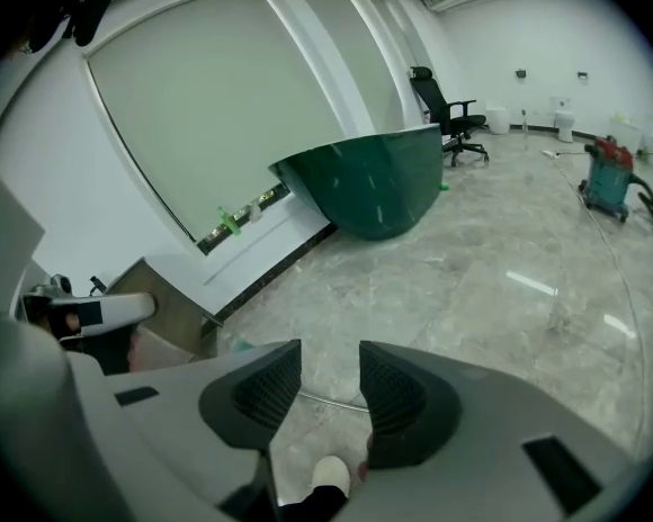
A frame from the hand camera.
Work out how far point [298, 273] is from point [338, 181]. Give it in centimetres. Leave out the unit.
74.0
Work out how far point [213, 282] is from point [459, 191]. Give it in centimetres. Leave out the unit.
199.5
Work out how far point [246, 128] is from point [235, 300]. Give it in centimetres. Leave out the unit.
129.9
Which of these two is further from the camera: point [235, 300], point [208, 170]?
point [235, 300]
